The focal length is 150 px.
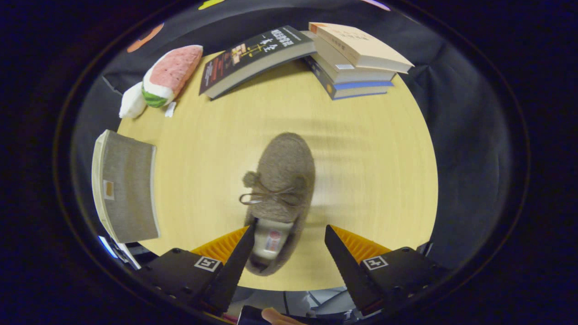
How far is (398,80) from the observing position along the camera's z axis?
28.1 centimetres

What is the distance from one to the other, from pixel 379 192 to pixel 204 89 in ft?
1.375

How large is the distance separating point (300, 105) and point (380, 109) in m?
0.179

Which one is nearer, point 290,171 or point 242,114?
point 290,171

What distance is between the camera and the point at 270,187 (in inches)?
6.48

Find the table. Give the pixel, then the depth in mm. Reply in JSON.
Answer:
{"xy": [362, 180], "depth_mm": 223}

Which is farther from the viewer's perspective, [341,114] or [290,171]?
[341,114]

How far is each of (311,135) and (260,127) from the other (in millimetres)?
94

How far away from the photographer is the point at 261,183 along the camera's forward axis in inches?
6.64

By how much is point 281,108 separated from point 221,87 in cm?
14.7

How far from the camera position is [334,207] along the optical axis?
0.213 metres

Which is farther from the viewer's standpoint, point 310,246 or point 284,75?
point 284,75

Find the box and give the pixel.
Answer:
[127,189]

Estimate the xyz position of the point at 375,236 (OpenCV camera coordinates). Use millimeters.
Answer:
(150, 147, 191)

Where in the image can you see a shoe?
(281, 189)

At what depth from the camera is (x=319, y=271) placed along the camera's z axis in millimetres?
183

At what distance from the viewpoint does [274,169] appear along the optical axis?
172mm

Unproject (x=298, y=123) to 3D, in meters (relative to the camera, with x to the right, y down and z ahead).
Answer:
(0.016, -0.079, 0.256)

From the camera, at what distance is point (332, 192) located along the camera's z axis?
0.221 meters

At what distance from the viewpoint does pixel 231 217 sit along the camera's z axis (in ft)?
0.722
